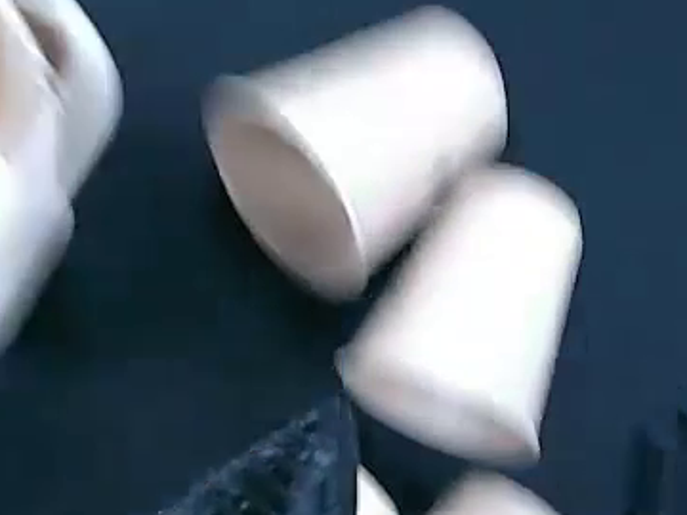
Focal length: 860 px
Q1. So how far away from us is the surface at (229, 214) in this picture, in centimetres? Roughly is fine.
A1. 33 centimetres

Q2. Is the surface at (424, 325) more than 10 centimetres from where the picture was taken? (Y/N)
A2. Y

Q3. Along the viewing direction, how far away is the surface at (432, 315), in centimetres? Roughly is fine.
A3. 28 centimetres

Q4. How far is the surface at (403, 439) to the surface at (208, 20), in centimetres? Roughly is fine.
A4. 18 centimetres

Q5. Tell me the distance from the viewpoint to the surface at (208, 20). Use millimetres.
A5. 331 millimetres

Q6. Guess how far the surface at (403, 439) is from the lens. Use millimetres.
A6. 340 millimetres

